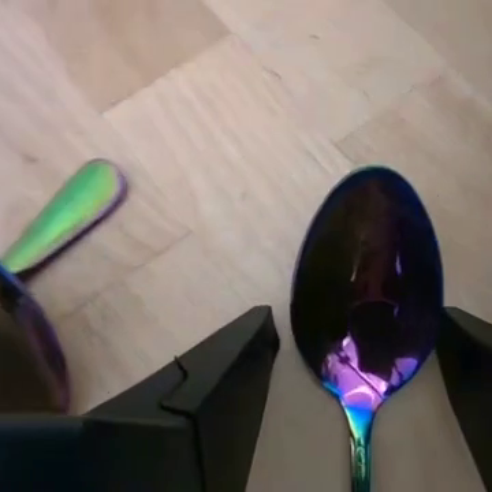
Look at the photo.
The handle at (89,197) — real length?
roughly 0.035 m
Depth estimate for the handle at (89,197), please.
roughly 0.110 m
